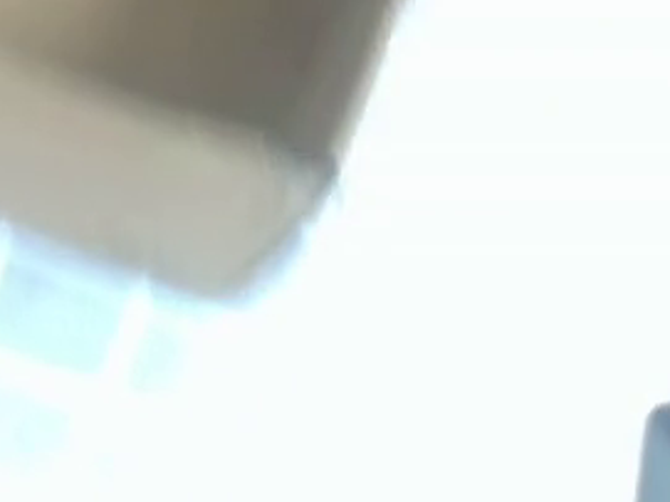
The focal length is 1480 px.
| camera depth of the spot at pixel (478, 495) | 480 mm |
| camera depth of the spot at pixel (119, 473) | 450 mm |
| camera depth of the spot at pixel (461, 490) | 478 mm |
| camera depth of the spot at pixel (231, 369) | 470 mm |
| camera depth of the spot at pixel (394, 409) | 481 mm |
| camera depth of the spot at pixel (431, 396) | 486 mm |
